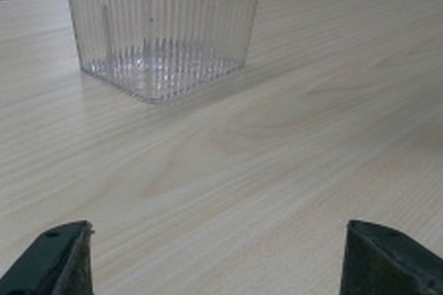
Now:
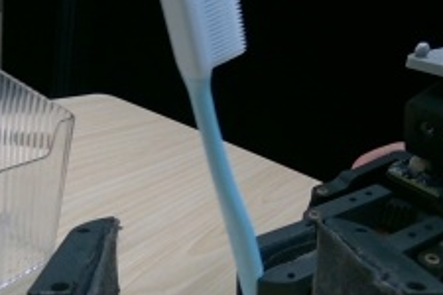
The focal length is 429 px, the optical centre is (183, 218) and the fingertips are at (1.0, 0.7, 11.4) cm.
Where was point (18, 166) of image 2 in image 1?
out of view
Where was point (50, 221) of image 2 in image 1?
[242, 43]
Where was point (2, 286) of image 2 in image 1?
[205, 87]
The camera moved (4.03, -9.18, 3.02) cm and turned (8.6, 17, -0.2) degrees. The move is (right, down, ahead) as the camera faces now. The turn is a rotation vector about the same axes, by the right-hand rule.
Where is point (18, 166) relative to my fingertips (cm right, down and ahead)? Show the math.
In image 1: out of view, so can't triangulate
Depth: about 22.8 cm
Right of the camera = (x - centre x) * depth / focal length = (18 - 183) * 22.8 / 429 = -8.8 cm
Down from the camera = (y - centre y) * depth / focal length = (166 - 218) * 22.8 / 429 = -2.8 cm
Offset = (right, down, depth) - fingertips = (-8.8, -2.8, 22.8) - (1.0, 0.7, 11.4) = (-9.8, -3.5, 11.4) cm
If I closed now, would that point be between the fingertips? no
